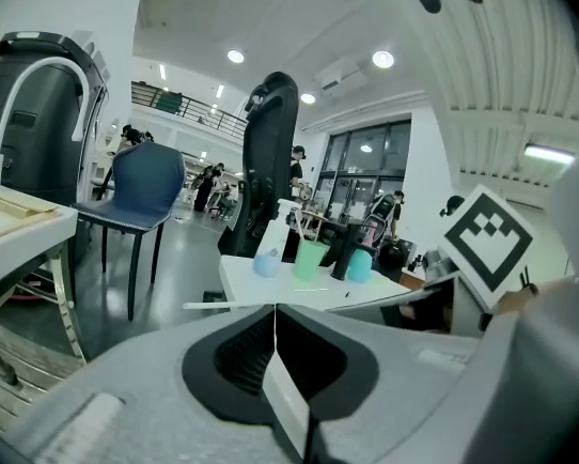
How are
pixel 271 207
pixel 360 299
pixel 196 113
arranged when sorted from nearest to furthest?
pixel 360 299 < pixel 271 207 < pixel 196 113

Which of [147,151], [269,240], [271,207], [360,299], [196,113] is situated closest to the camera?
[269,240]

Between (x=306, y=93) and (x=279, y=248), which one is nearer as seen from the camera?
(x=279, y=248)

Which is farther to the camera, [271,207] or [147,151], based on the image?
[147,151]

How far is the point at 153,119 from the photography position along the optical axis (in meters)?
3.28

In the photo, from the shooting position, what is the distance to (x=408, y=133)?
369.1 cm

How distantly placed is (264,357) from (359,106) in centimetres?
615.0

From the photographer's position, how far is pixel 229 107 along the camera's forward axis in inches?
178.95

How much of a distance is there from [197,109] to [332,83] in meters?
4.46

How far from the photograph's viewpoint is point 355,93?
4011 millimetres

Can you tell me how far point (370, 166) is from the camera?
4685 mm

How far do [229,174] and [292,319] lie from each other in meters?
6.06

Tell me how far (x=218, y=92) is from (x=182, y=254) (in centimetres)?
580.2

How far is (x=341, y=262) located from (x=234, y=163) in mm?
5894

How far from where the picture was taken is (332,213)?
5653 millimetres

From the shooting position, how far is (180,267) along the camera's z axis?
1073 millimetres

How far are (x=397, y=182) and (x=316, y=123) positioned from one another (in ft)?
12.56

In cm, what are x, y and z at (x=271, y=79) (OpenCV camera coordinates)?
(-5.9, -60.5, 49.0)

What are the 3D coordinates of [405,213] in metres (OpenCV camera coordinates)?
(2.674, -0.409, 3.314)

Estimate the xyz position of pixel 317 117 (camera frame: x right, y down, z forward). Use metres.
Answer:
(1.188, -4.525, 5.531)

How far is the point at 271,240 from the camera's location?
32.2 cm

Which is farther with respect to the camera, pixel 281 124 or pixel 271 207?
pixel 271 207

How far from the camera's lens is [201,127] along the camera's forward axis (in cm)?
429.2
